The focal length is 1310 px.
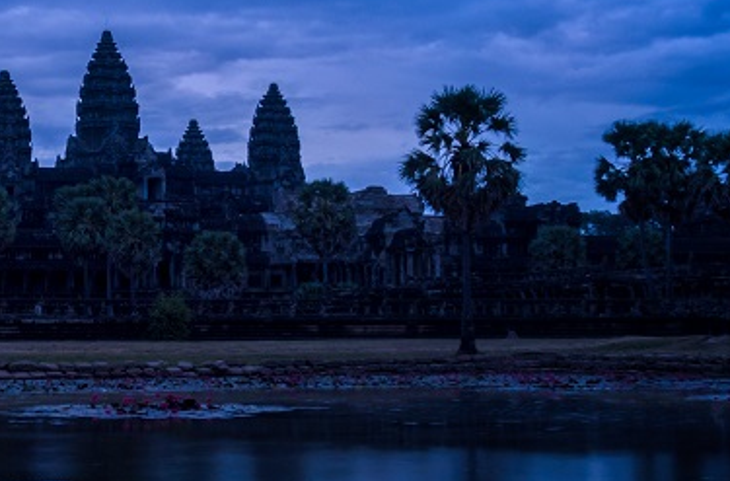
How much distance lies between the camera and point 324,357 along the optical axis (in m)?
48.5

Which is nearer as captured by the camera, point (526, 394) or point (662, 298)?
point (526, 394)

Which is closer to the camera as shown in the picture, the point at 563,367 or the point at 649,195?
the point at 563,367

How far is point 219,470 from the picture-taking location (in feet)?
59.1

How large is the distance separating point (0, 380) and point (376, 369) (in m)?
12.3

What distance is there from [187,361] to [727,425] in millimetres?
25801

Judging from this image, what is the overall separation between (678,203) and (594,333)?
10828 mm

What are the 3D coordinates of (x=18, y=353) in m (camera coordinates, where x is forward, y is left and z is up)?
(50.13, 13.57, -4.44)

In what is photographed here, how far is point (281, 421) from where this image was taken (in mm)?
26053

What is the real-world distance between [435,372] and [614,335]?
22.5m

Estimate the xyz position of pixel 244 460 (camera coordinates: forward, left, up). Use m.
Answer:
(19.23, 1.78, -3.26)

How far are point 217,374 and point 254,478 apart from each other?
22711mm

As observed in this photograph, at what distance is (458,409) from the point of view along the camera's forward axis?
29737 millimetres

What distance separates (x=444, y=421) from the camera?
1045 inches

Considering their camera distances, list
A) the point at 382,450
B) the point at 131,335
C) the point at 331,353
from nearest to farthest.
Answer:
the point at 382,450 < the point at 331,353 < the point at 131,335

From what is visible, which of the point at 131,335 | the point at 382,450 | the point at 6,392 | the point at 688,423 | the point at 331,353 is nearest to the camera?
the point at 382,450

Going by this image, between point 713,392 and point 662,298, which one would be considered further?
point 662,298

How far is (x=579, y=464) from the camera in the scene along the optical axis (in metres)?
19.1

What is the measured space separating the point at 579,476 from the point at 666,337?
43.2 metres

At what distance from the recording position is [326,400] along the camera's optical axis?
32566 millimetres

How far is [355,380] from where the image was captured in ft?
129

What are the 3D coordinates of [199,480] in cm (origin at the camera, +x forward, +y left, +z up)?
(1692, 216, -314)

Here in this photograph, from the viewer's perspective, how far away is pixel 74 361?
148ft
